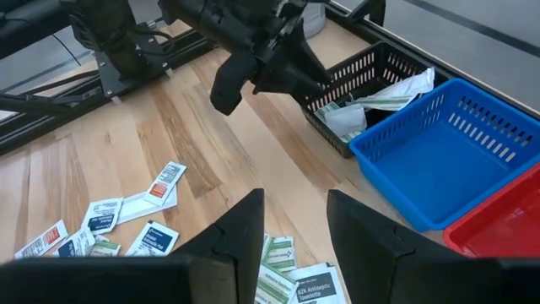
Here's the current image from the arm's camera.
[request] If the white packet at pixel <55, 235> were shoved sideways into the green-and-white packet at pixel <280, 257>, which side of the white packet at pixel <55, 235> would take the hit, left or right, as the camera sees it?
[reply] Right
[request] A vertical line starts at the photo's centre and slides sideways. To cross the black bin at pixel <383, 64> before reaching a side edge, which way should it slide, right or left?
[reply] Right
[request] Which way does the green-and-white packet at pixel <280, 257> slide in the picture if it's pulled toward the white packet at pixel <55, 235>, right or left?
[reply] Left
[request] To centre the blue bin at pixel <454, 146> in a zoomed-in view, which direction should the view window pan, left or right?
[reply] Right
